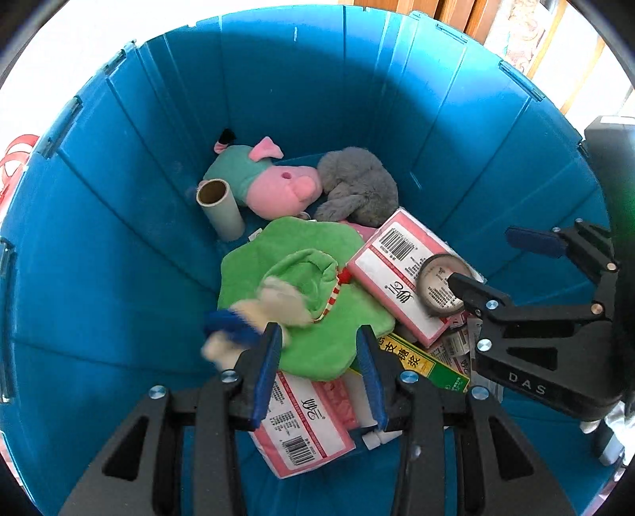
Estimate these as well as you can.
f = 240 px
Is distance camera to the green plush located at (324, 347) smaller than 9.3 cm? -> nope
How far is the grey plush located at (357, 187) from me, looking through this camera? Use cm. -> 31.8 cm.
How far away from the viewer does the spot at (435, 188) sit? Use cm. -> That's 28.9 cm.
Depth of the roll located at (441, 286) from the viewer? Use cm. -> The camera is 19.4 cm from the roll located at (441, 286).
Can you see whether the spot at (181, 373) or the cardboard tube located at (220, 208) is farther from the camera? -> My answer is the cardboard tube located at (220, 208).
What's the distance from my viewpoint to the pink pig plush located at (270, 183)? Use cm. -> The depth is 29.7 cm.
Which is at less depth: the deep blue bin located at (119, 199) or the green box located at (425, 363)? -> It looks like the deep blue bin is nearer.
What's the depth of the spot at (133, 269) in this frame? Use cm. -> It's roughly 12.9 cm from the lens.
